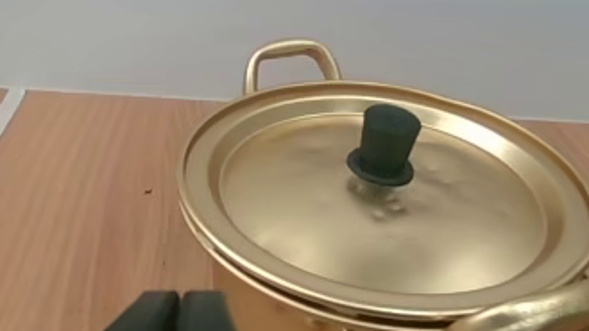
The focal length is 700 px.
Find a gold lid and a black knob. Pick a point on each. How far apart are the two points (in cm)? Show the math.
Gold lid: pixel (495, 220), depth ~ 26.6 cm
Black knob: pixel (380, 161), depth ~ 27.7 cm
Difference in the image plane ~ 4.8 cm
Depth difference = 27.7 - 26.6 = 1.1 cm
Total distance = sqrt(difference in the image plane**2 + depth difference**2) = sqrt(4.8**2 + 1.1**2) = 4.9 cm
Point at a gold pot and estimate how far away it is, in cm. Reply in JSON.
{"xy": [392, 233], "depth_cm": 25.5}
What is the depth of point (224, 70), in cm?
48.7
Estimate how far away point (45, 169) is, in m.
0.410
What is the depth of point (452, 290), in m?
0.233
